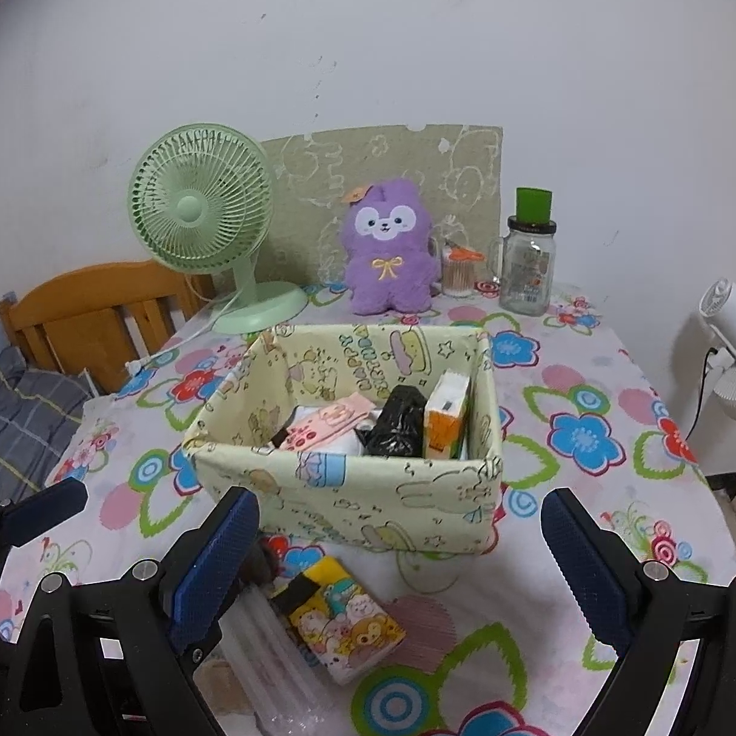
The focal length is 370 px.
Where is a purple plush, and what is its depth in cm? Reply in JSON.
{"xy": [390, 247], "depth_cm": 50.9}
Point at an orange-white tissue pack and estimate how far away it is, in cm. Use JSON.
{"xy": [445, 416], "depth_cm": 24.5}
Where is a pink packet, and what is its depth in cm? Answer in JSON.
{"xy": [324, 428], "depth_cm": 29.7}
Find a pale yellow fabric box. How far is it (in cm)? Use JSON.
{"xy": [354, 495], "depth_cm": 20.4}
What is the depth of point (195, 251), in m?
0.418
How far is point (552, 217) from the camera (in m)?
0.561
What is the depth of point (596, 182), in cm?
50.9
